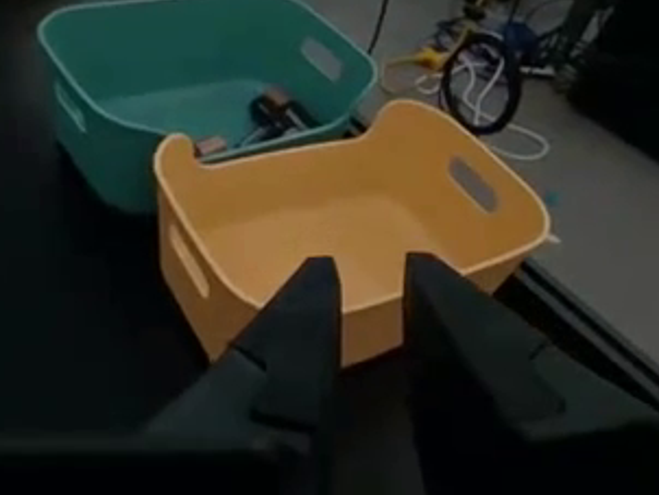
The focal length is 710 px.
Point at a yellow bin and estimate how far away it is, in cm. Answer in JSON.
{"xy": [348, 216], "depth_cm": 35.3}
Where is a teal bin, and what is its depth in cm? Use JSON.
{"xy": [254, 112], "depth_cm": 40.2}
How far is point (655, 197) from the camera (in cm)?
204.6
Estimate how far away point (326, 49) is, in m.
0.39
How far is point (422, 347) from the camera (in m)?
0.09
